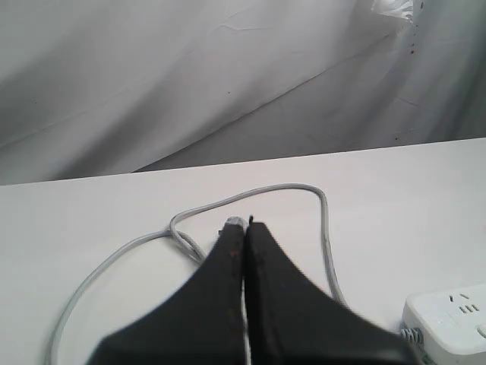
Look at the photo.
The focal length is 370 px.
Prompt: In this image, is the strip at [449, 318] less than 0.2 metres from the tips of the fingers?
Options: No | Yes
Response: No

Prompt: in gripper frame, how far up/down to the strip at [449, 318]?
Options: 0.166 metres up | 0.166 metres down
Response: 0.166 metres down

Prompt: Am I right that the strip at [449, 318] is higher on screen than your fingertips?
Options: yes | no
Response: no

